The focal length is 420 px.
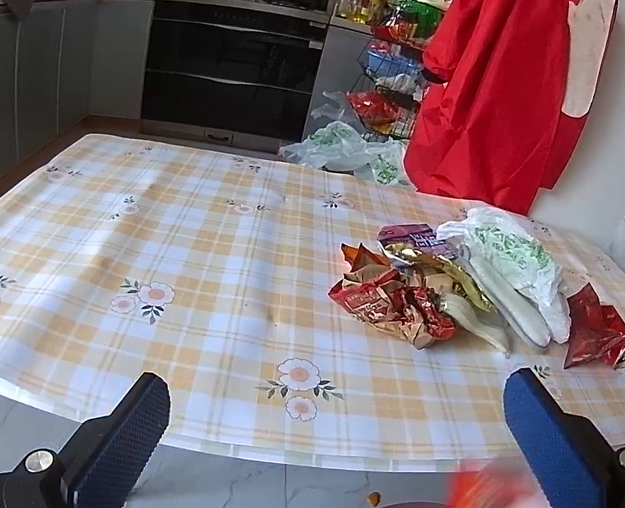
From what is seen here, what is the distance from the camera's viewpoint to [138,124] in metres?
2.03

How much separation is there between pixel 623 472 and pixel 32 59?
73.64 inches

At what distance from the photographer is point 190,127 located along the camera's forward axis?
209.6 cm

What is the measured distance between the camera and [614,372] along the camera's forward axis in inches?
17.72

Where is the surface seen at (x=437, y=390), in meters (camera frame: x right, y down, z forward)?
(0.122, 0.135, 0.381)

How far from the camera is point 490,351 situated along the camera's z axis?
444 mm

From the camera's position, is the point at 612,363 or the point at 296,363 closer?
the point at 296,363

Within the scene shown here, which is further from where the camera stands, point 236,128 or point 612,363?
point 236,128

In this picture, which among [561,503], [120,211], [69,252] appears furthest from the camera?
[120,211]

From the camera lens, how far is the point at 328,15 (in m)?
1.78

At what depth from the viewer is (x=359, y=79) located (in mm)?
1772

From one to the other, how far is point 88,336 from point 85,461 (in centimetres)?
31.9

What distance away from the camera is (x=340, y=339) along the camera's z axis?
416 millimetres

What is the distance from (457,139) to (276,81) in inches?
57.47

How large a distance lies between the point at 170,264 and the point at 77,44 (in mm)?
1805

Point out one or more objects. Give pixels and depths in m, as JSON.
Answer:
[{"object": "checked table", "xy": [174, 271], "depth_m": 0.448}, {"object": "white plastic bag", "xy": [512, 258], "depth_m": 0.463}, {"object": "red apron", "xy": [512, 55], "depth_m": 0.655}, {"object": "oven", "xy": [235, 75], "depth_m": 1.955}]

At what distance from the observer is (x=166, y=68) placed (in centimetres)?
190.3

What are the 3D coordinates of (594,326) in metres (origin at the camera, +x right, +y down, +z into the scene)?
(0.364, 0.095, 0.442)
